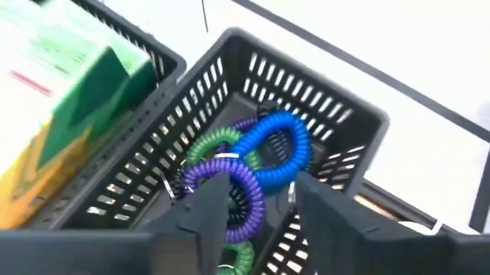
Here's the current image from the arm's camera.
Best lateral move for the gripper to line up with the blue coil near x=279, y=145: right.
In image coordinates, the gripper lies on the following side of the green coil near x=210, y=145: right.
